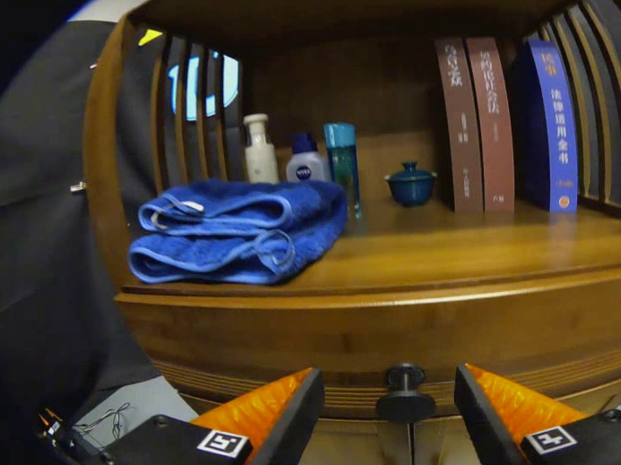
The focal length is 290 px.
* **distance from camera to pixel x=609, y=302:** 10.8 centimeters
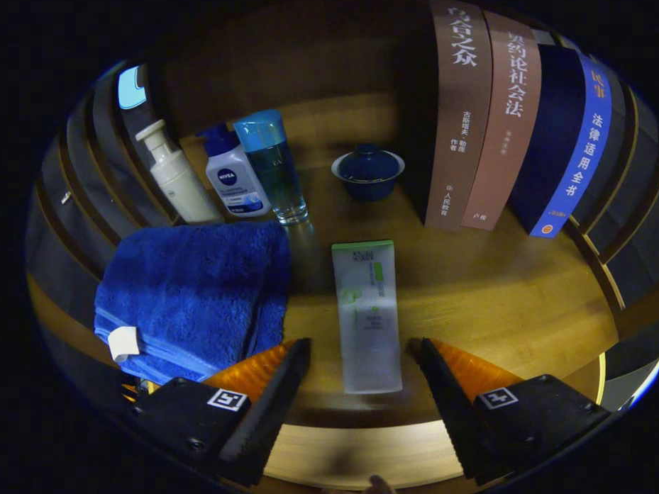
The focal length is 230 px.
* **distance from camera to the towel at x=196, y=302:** 13.1 centimeters
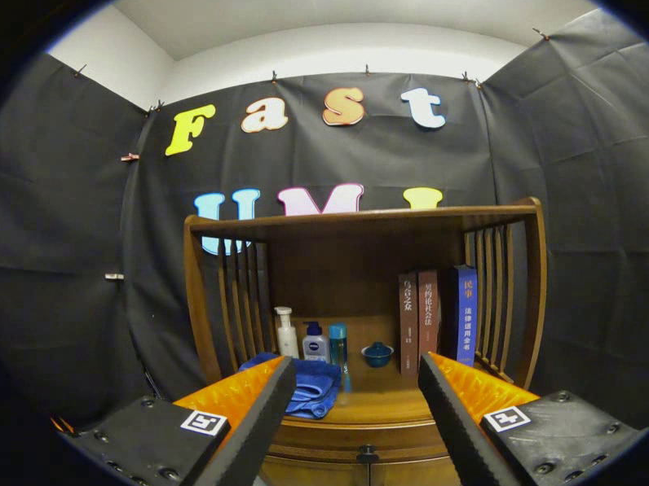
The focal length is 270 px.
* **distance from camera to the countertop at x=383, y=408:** 38.0 centimeters
